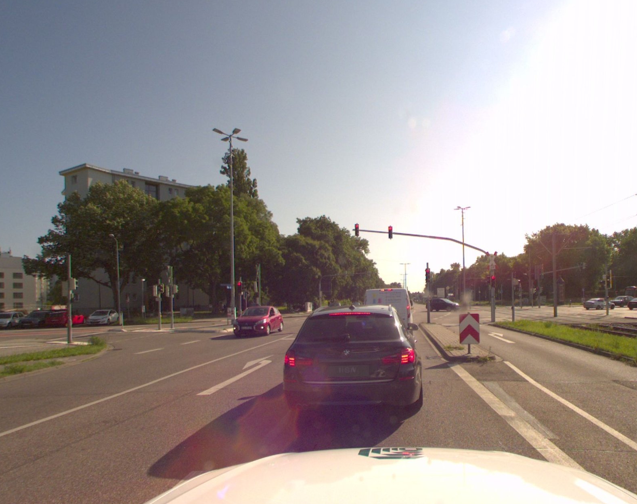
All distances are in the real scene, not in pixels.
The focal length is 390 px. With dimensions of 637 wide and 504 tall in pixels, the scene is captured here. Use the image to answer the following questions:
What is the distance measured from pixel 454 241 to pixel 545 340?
13.6m

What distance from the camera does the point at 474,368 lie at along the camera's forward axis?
25.5 feet

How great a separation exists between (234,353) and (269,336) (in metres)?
5.99

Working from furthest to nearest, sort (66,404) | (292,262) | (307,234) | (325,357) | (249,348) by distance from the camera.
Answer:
(307,234) → (292,262) → (249,348) → (66,404) → (325,357)

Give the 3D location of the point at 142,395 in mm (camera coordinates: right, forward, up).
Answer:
(-3037, 7320, -2522)

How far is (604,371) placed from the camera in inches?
279

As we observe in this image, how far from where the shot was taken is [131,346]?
17.8 metres

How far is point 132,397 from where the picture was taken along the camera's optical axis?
7.29 meters

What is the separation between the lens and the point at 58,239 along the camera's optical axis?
51230 millimetres

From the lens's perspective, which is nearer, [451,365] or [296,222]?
[451,365]

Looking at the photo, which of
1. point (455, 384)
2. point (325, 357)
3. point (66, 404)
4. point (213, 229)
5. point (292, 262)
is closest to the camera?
point (325, 357)

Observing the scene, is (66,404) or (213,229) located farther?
(213,229)

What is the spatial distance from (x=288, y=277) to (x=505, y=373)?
5275 centimetres

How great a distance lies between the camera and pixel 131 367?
11.1 m

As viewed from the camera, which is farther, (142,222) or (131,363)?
(142,222)

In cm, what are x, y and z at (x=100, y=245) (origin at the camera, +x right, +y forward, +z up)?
(-2515, 5204, 45)

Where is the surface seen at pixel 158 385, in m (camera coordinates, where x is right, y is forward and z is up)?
(-3.11, 8.24, -2.65)

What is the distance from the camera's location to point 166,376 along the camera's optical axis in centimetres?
928

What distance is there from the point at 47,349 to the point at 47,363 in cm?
690

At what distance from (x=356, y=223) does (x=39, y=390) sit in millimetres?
20878

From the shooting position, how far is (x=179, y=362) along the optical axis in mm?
11399

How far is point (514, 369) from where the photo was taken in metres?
7.44

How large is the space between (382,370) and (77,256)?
54.5 metres
